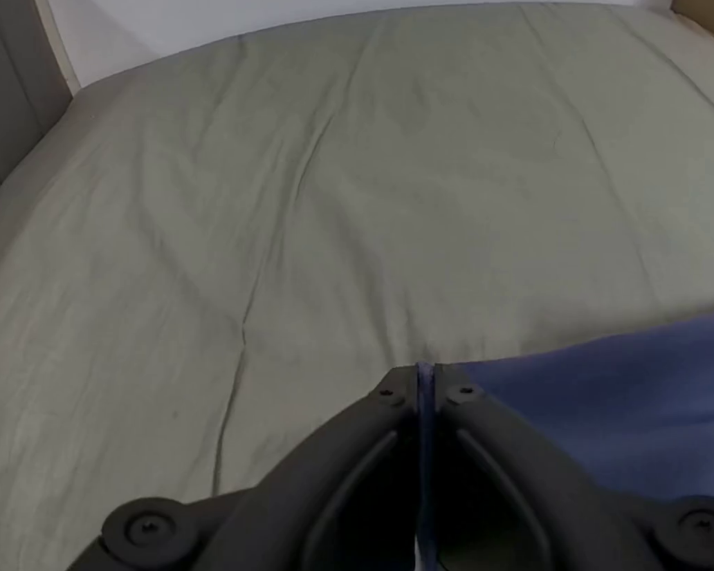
<question>Given the spot at (388, 352) and the spot at (196, 139), return the one farther from the camera.</question>
<answer>the spot at (196, 139)</answer>
<question>Given the spot at (429, 472) and the spot at (106, 399), return the one farther from the camera.</question>
<answer>the spot at (106, 399)</answer>
<question>Given the spot at (495, 139) and the spot at (214, 482), return the one farther from the camera.</question>
<answer>the spot at (495, 139)</answer>
